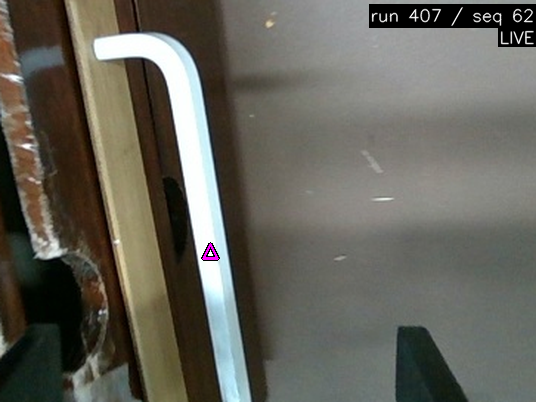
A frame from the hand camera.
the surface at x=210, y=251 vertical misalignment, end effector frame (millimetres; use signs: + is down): -14
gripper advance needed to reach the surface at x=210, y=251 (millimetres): 36
